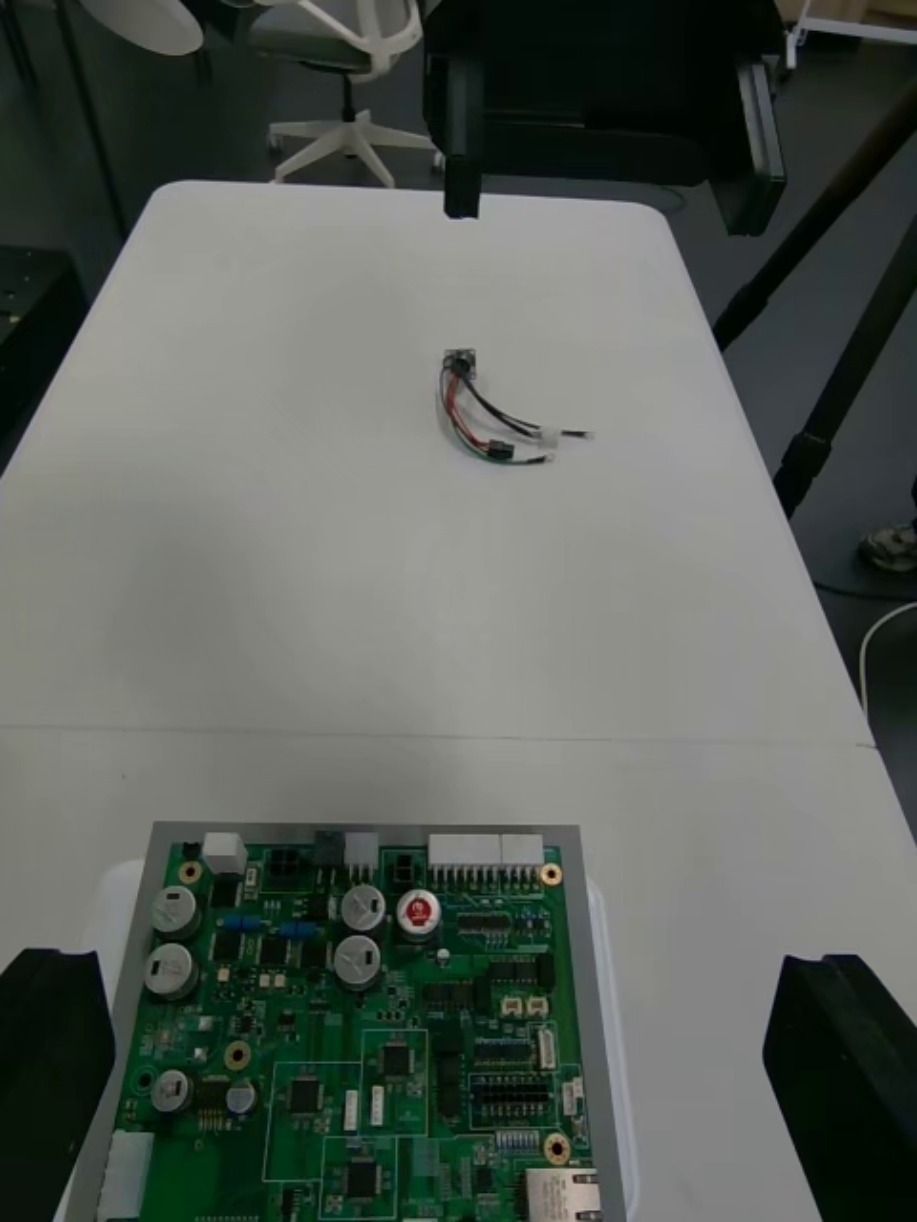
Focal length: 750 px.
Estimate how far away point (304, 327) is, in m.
0.860
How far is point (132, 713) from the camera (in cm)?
53.6
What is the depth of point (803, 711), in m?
0.565
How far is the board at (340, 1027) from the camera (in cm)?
28.6
